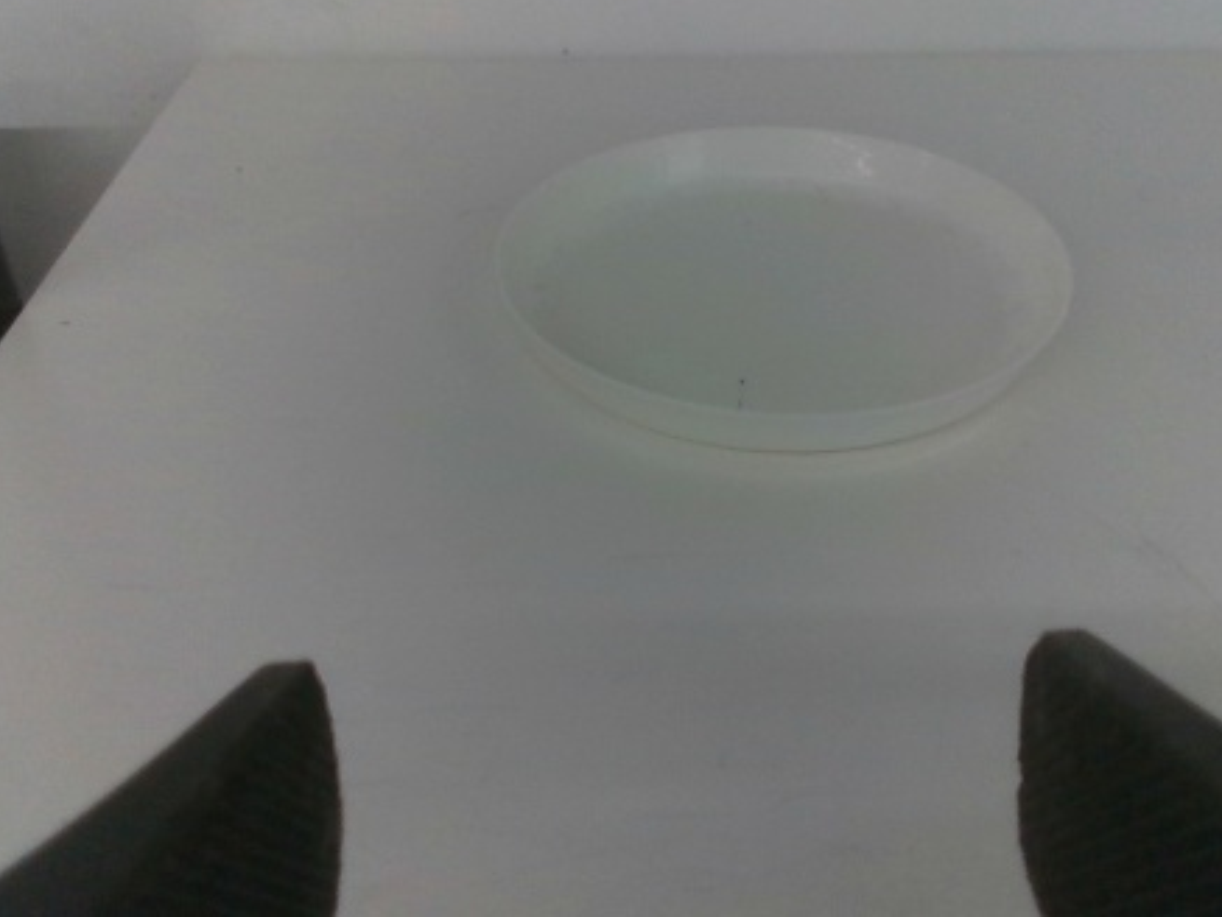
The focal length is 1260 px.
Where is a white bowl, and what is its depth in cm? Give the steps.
Location: (789, 289)
Endpoints: (504, 289), (1069, 289)
Span in pixels = 1069 - 504 = 565 px
True span ≈ 17.7 cm
Depth = focal length * true span / span in pixels = 1260 * 17.7 / 565 = 39.5 cm
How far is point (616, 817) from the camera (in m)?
0.256
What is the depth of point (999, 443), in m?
0.356
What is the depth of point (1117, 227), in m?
0.459
